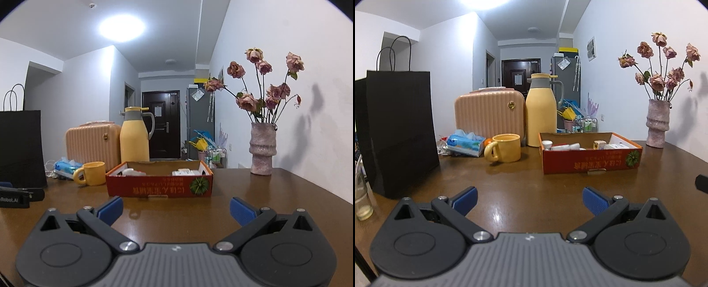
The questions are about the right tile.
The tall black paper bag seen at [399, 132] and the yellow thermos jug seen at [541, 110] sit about 53 cm from each other.
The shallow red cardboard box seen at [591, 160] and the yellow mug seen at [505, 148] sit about 27 cm from each other.
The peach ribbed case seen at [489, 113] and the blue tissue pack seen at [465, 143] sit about 17 cm from each other.
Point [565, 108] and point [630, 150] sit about 265 cm from each other.
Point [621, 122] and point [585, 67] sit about 158 cm from each other.
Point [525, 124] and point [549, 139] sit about 13 cm from each other.
